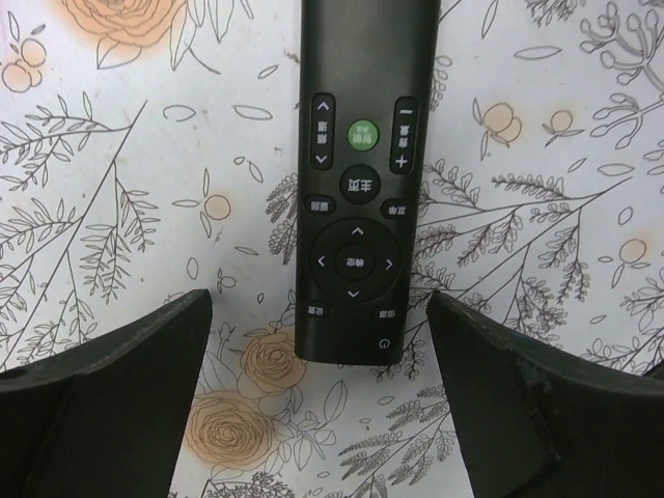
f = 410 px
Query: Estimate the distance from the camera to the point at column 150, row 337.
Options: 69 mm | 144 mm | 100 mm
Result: 100 mm
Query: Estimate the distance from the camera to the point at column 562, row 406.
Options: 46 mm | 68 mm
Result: 68 mm
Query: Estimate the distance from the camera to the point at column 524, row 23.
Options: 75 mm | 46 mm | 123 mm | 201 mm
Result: 123 mm
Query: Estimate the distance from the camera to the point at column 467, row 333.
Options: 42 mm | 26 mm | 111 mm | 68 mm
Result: 111 mm
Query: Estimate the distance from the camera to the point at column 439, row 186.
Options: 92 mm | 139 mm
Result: 139 mm
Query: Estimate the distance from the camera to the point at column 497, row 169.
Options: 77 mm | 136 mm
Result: 136 mm
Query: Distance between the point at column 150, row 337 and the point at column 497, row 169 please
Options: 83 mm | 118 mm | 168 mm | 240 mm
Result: 118 mm
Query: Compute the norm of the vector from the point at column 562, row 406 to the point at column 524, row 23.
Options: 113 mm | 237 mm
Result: 113 mm
